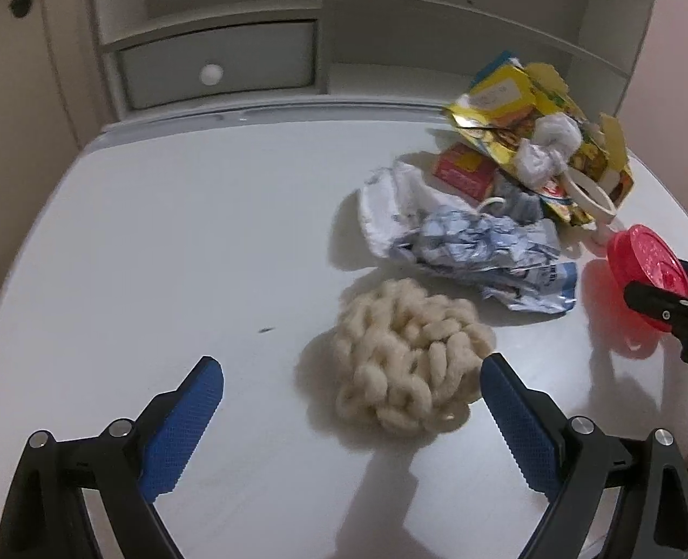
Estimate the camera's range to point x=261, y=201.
8.3 inches.
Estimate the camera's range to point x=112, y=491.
1.7 inches.
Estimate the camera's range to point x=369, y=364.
4.6 inches.
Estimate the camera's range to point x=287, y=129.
10.9 inches.
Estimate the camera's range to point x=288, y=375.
5.6 inches.
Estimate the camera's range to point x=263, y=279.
6.8 inches.
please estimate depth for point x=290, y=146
10.1 inches.
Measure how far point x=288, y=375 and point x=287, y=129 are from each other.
8.8 inches.
